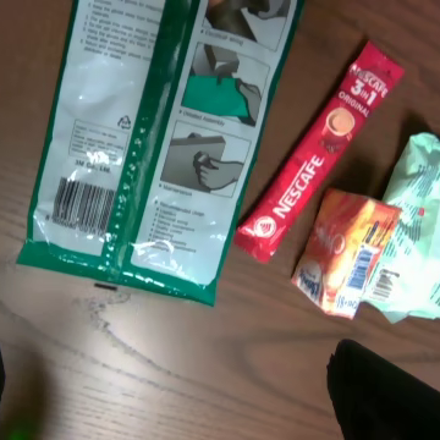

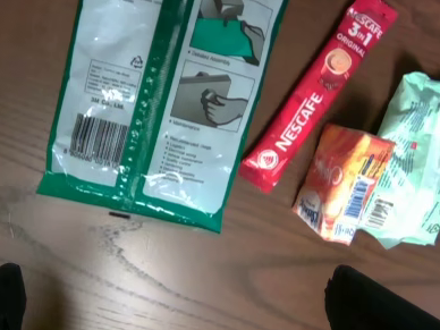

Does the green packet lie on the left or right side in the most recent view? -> Right
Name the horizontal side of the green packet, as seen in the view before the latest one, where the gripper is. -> Right
